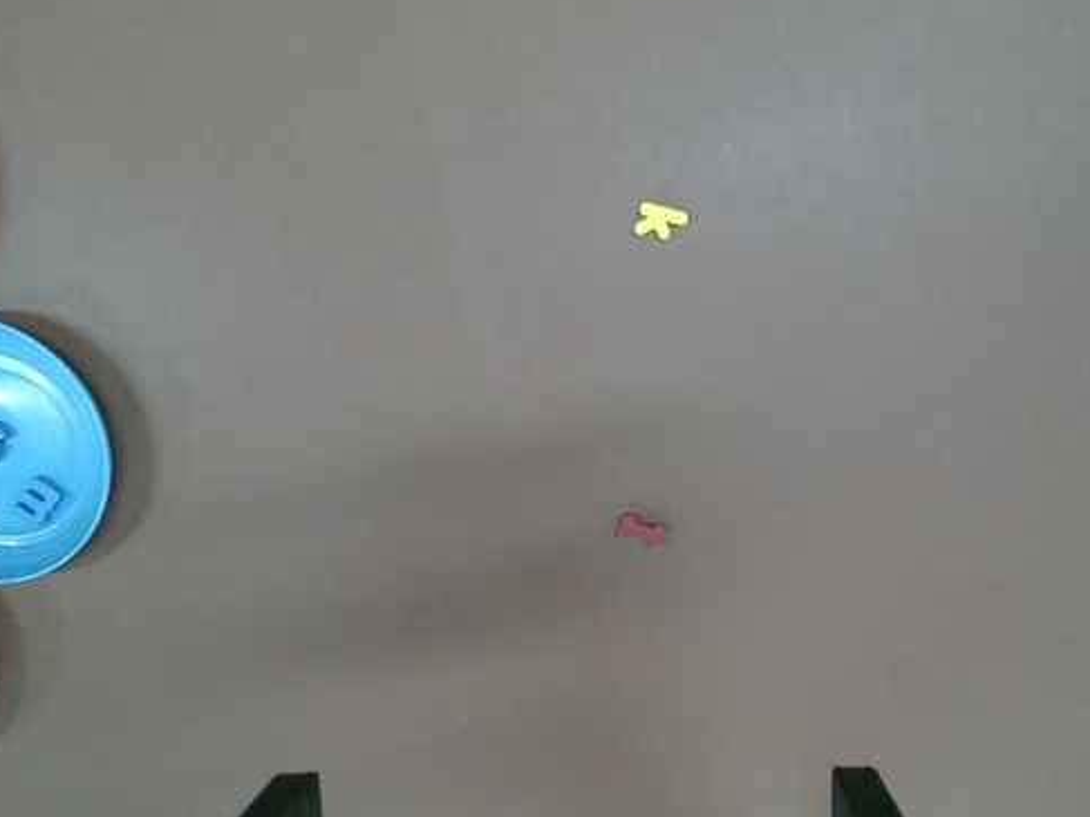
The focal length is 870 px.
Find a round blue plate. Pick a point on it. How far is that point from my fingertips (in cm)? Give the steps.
Where the fingertips would meet: pixel (577, 784), depth ≈ 16.4 cm
Round blue plate: pixel (10, 433), depth ≈ 63.2 cm
Ahead = object depth − fingertip depth = 63.2 − 16.4 = 46.8 cm
Right of the fingertips ≈ -44.9 cm
Down from the fingertips ≈ -8.6 cm
Distance = √(ahead² + right² + down²) = √(46.8² + (-44.9)² + (-8.6)²) = 65.4 cm
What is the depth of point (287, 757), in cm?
69.1
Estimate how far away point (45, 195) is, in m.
0.600
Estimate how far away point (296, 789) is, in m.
0.141
